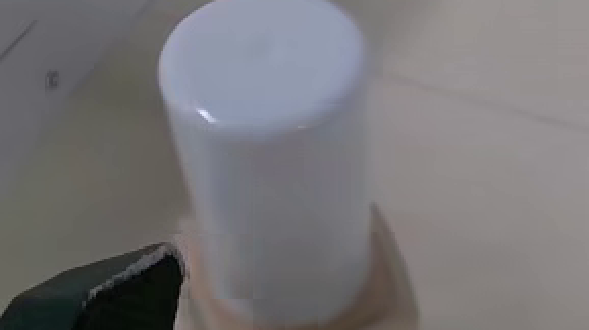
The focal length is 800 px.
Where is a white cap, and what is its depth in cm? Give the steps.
Position in the image: (263, 70)
Edges: (182, 161), (363, 156)
Apparent span = √((363 - 182)² + (161 - 156)²) = 181 px
Actual span ≈ 2.0 cm
Distance = focal length · actual span / apparent span = 800 · 2.0 / 181 = 8.8 cm
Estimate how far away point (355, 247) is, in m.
0.105
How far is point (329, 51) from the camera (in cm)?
8.6
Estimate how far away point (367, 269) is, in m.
0.115
